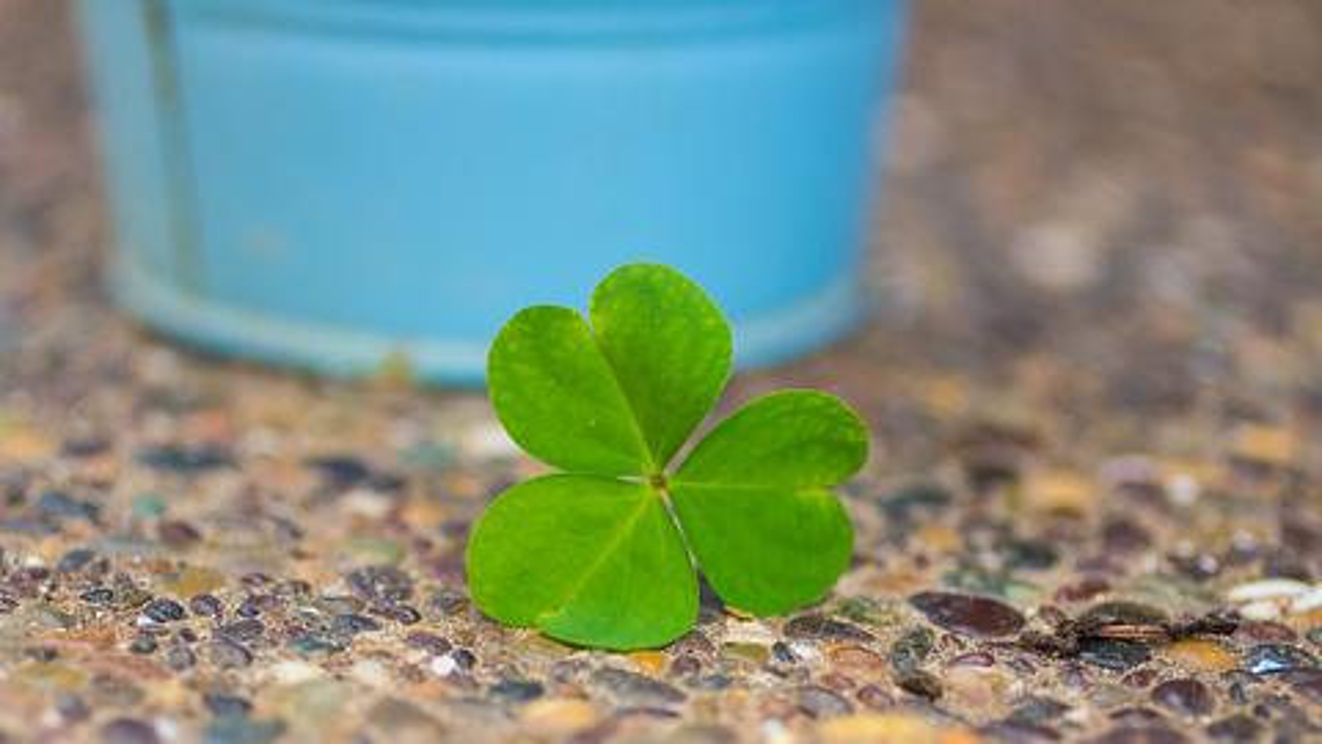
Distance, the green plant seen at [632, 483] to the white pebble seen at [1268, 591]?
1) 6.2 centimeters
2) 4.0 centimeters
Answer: 1) 6.2 centimeters
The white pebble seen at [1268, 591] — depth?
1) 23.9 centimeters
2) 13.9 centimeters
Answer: 1) 23.9 centimeters
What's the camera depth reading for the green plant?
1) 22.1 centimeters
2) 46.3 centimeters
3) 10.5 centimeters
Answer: 1) 22.1 centimeters
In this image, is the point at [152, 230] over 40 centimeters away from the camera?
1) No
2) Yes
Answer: 1) No
